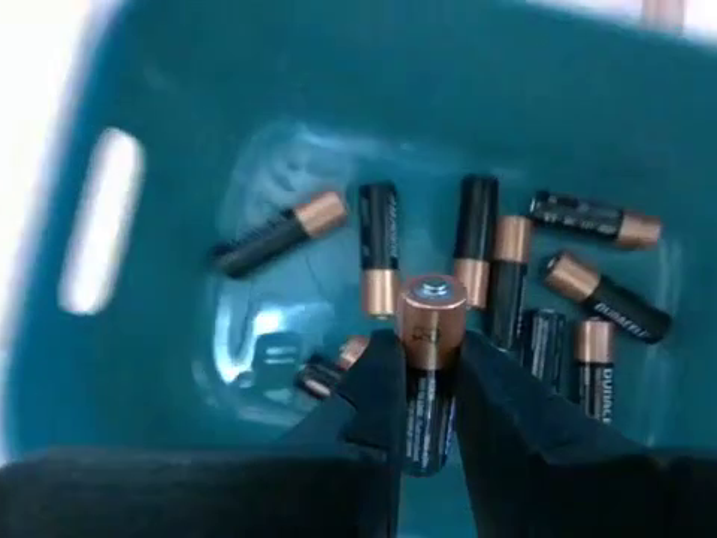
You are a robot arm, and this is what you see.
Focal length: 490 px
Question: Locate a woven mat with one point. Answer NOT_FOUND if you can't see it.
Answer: NOT_FOUND

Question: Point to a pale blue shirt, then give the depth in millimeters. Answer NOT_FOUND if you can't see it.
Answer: NOT_FOUND

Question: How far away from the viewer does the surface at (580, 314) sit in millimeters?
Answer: 180 millimeters

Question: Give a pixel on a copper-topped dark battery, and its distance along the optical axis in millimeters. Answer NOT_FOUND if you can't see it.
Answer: (429, 351), 95 millimeters

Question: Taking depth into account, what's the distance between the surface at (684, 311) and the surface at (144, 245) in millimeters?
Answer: 190 millimeters

